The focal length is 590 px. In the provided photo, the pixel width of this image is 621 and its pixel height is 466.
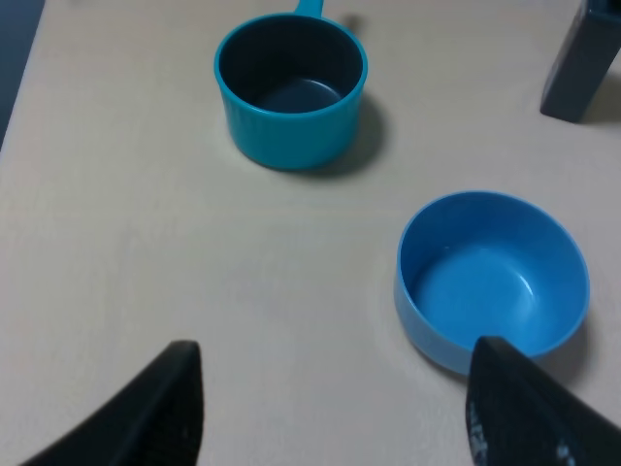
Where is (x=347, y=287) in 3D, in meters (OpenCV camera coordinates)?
(0.022, 0.034, 0.397)

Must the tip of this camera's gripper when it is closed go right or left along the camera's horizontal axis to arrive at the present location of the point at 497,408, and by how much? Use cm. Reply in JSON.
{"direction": "right", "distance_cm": 2.9}

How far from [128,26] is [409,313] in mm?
372

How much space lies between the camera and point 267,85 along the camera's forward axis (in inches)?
19.21

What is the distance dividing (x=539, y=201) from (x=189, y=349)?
38.0cm

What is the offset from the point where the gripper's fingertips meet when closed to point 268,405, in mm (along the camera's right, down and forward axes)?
(-32, 70, 229)

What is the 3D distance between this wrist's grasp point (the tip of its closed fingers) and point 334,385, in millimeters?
244

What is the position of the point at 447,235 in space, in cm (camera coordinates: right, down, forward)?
(8.9, -0.1, 39.9)

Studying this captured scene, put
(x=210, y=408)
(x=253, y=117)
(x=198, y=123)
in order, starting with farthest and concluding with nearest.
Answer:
(x=198, y=123) > (x=253, y=117) > (x=210, y=408)

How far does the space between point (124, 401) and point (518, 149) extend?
428mm

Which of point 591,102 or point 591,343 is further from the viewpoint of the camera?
point 591,102

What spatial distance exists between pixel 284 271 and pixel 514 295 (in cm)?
15.4

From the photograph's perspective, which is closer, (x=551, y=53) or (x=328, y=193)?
(x=328, y=193)

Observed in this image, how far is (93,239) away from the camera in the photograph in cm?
41.1

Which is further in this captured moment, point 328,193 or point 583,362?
point 328,193

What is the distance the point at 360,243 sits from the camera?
416mm

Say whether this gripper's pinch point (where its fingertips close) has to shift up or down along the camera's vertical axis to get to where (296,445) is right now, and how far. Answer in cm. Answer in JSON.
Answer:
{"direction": "down", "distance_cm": 9.0}

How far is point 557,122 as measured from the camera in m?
0.482

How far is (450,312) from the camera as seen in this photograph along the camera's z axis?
38.5cm

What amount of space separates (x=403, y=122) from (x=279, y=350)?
8.57 inches

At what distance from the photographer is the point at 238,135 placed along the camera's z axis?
43.8 centimetres

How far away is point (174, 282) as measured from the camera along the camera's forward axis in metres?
0.395

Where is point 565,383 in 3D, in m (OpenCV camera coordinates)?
(0.153, 0.090, 0.365)

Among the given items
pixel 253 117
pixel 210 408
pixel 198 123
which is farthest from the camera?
pixel 198 123

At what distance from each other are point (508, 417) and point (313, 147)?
34.2 cm

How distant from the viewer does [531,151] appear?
465 mm

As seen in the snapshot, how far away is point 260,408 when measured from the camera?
1.155ft
